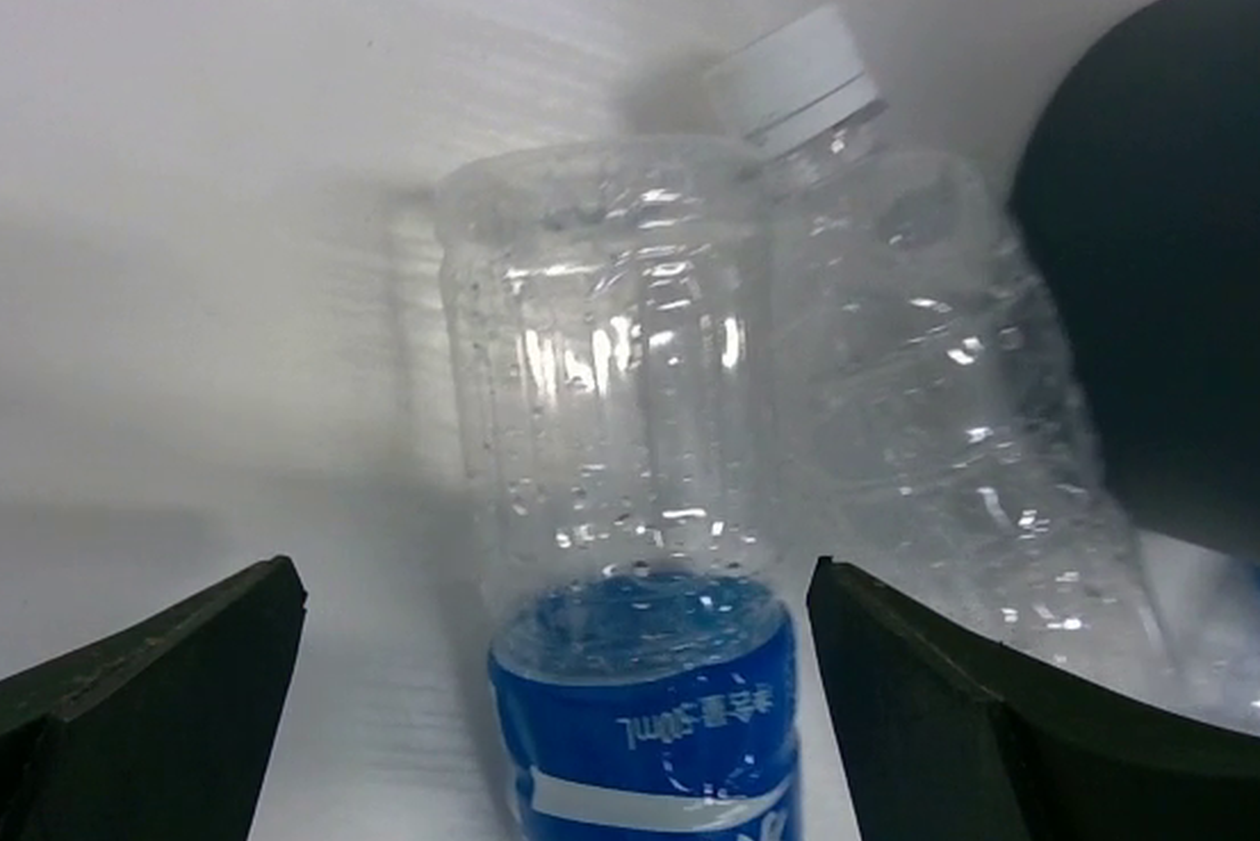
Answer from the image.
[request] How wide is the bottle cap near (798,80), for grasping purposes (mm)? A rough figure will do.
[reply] 27 millimetres
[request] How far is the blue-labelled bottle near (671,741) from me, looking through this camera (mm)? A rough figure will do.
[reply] 159 millimetres
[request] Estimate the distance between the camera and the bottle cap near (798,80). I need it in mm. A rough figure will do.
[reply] 167 millimetres
